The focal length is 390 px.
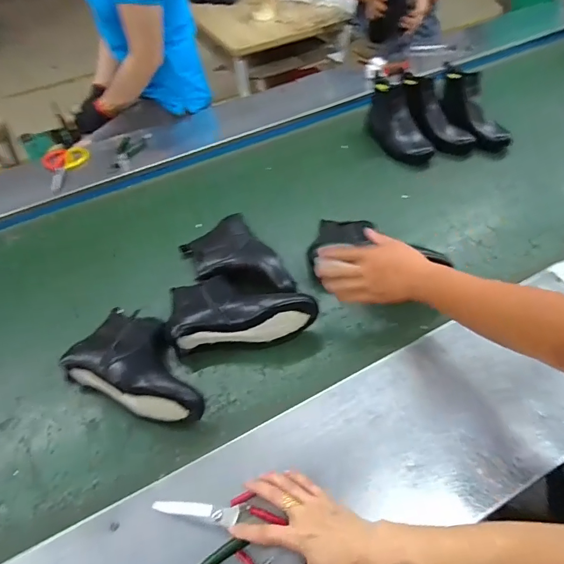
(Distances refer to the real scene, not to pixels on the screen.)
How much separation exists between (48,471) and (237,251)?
0.458 metres

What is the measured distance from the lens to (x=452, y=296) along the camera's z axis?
21.38 inches

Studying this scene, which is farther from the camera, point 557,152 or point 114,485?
point 557,152

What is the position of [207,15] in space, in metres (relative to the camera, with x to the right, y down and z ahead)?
(-0.333, -1.189, 1.759)

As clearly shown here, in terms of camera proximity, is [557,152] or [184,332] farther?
[557,152]

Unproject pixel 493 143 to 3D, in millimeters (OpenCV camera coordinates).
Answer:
(537, -351, 1001)

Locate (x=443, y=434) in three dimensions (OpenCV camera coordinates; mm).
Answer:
(222, 209, 540)

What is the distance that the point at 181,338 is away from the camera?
0.651 meters

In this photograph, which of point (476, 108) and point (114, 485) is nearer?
point (114, 485)

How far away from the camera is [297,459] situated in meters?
0.526

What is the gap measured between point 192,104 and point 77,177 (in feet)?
1.353

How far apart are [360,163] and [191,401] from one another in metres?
0.751

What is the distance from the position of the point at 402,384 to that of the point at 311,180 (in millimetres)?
616

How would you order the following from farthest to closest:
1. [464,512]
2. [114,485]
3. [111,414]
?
[111,414], [114,485], [464,512]

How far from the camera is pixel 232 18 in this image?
1747mm

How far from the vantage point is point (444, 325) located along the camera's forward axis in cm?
66.0

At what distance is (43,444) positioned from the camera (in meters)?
0.595

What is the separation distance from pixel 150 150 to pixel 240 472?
0.963 metres

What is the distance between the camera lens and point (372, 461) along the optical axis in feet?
1.709

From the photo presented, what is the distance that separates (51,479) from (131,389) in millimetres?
159

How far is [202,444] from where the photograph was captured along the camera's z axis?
580mm

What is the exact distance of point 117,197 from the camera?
910 millimetres

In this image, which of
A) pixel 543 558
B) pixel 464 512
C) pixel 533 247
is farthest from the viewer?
pixel 533 247
